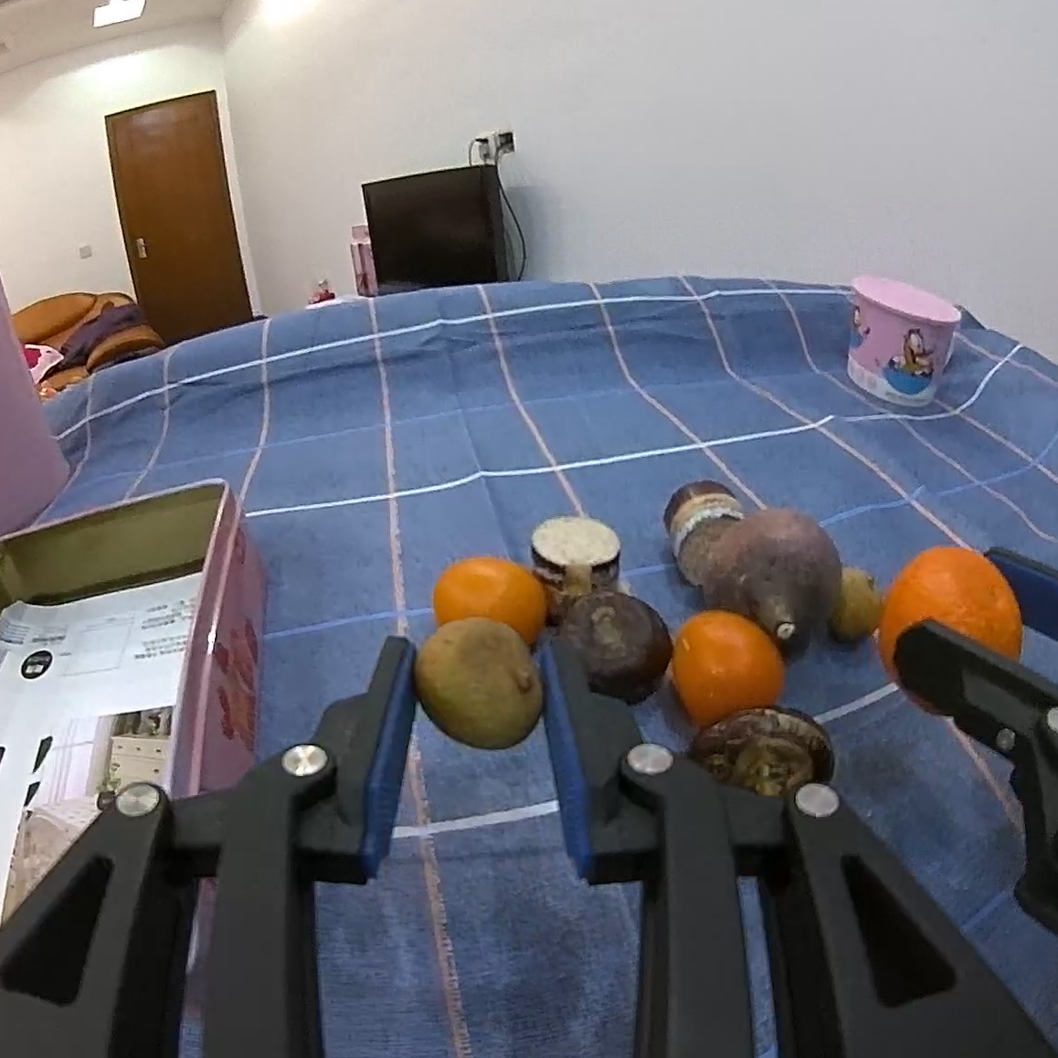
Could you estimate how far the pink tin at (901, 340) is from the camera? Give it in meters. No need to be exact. 0.32
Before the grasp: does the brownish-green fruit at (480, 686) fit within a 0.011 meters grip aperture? no
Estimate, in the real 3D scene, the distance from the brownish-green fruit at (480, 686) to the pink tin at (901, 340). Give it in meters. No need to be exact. 0.42
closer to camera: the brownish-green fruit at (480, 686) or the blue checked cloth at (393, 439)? brownish-green fruit
